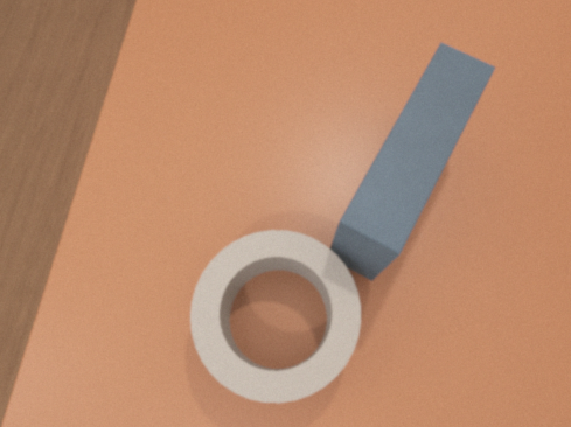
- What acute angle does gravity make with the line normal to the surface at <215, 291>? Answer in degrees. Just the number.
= 1
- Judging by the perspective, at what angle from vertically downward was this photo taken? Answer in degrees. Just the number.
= 19
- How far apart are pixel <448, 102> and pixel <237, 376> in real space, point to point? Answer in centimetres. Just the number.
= 23
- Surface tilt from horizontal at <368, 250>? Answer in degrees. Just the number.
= 90
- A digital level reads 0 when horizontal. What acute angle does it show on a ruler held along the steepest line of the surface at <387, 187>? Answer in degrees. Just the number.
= 0
